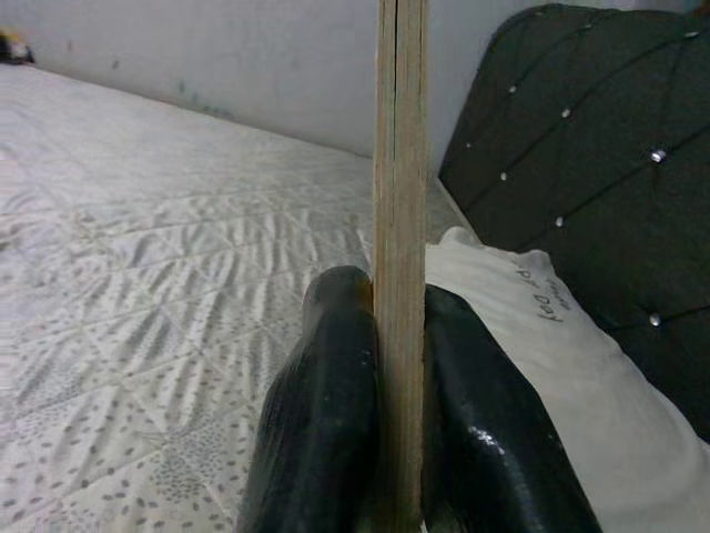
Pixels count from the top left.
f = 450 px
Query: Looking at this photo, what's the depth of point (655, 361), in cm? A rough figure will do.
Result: 59 centimetres
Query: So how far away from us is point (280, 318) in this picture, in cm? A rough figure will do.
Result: 64 centimetres
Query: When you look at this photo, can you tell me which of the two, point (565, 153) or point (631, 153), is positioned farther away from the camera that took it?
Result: point (565, 153)
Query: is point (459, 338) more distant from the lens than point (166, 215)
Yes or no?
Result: no
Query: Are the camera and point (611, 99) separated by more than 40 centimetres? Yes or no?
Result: yes
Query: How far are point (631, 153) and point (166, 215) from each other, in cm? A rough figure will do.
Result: 77 centimetres
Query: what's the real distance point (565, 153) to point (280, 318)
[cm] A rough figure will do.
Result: 62 centimetres
